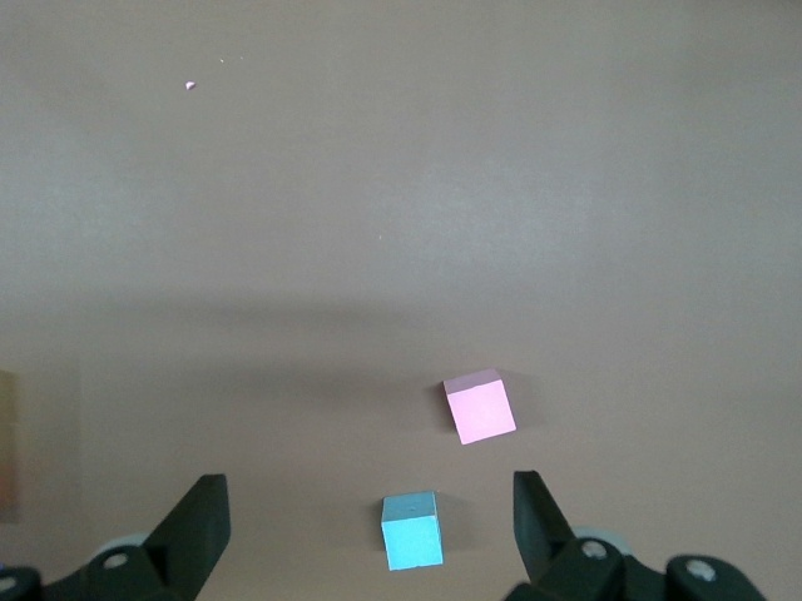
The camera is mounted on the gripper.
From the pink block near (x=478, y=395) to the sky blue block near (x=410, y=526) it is 17 centimetres.
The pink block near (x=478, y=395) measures 6 centimetres across.
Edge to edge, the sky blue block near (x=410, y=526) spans 6 centimetres.
